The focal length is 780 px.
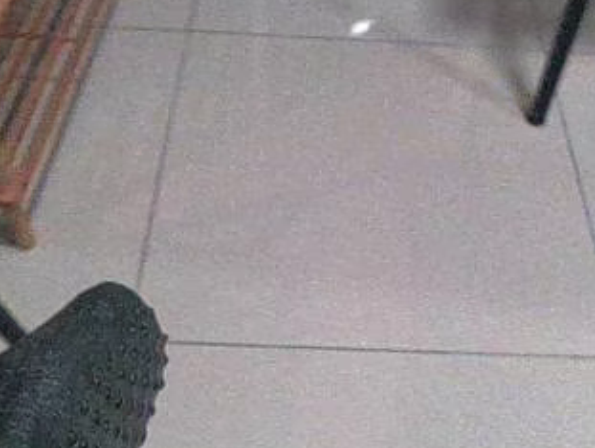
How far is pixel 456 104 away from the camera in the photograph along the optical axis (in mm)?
1050

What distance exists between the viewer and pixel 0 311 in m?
0.66

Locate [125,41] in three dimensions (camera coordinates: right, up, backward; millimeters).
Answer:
(-235, 250, -1102)

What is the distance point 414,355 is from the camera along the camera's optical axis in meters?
0.83

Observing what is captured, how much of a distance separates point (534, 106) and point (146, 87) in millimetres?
510

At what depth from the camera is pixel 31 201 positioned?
93.6 cm

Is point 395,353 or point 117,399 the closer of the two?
point 117,399

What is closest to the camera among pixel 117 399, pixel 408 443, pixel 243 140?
pixel 117 399

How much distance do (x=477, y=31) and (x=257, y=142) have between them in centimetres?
38.8

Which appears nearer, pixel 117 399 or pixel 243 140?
pixel 117 399

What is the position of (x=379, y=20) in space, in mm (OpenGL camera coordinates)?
(121, 297, -1152)

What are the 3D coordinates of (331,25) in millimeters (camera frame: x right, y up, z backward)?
(51, 284, -1139)

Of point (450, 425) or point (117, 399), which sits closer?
point (117, 399)

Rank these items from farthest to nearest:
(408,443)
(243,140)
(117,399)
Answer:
(243,140) > (408,443) > (117,399)

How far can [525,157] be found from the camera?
992 mm

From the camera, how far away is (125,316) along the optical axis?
94mm

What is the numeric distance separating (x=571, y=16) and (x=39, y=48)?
2.249ft

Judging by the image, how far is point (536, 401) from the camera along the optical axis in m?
0.80

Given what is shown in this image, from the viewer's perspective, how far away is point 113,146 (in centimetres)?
99.0

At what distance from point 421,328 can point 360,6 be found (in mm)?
543

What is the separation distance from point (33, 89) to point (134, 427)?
2.965ft

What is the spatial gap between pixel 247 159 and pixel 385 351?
0.31 meters

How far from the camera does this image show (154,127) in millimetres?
1009
